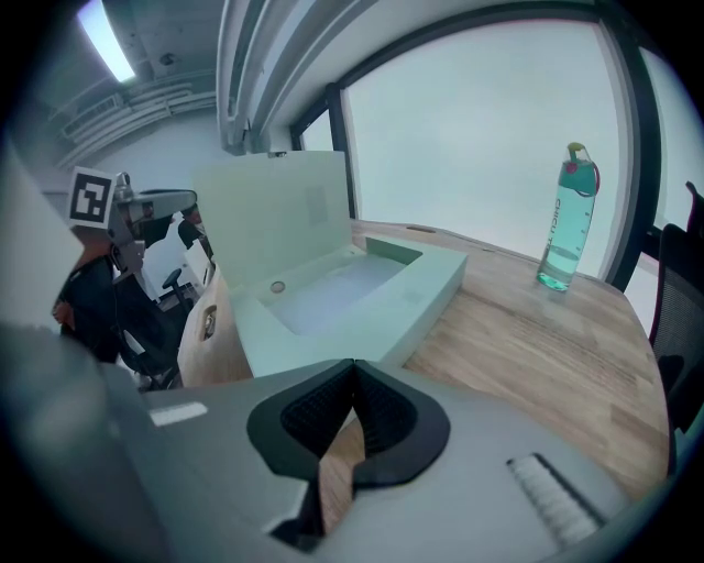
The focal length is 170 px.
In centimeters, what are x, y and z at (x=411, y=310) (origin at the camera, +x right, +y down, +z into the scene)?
(5.3, 3.2, 15.0)

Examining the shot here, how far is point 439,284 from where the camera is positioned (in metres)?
0.182

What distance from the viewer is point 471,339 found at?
0.562ft

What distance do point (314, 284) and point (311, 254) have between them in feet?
0.347

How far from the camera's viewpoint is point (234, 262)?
0.277 metres

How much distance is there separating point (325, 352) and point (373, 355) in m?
0.037

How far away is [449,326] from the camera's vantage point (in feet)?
0.642

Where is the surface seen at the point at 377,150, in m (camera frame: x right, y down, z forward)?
(0.148, -0.847, 0.936)

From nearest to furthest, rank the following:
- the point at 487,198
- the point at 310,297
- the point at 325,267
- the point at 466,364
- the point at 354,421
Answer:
1. the point at 354,421
2. the point at 466,364
3. the point at 310,297
4. the point at 325,267
5. the point at 487,198

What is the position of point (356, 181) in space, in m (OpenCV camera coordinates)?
(0.011, -0.773, 1.232)

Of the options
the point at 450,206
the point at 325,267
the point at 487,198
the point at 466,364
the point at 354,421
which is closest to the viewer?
the point at 354,421

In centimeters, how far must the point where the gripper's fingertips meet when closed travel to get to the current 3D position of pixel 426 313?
9.5

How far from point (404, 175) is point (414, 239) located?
25.00 inches

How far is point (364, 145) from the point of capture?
3.278ft

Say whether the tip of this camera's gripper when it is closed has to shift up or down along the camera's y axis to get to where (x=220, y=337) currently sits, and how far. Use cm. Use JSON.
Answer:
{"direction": "down", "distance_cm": 4.5}

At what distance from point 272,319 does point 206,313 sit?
0.264 meters

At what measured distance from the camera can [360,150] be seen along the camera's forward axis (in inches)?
41.38

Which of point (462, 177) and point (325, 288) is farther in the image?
point (462, 177)

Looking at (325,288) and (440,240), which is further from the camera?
(440,240)

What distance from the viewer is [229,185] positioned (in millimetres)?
222

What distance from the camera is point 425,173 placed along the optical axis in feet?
2.551

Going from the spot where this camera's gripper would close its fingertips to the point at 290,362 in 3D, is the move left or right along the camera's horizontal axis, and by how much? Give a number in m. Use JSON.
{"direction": "left", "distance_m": 0.042}

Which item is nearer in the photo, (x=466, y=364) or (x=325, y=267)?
(x=466, y=364)

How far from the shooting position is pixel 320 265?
375 millimetres

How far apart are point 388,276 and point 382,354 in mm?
197

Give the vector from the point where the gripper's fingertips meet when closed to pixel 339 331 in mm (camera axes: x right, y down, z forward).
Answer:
(-7, -7, 29)

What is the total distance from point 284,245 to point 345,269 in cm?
14.4
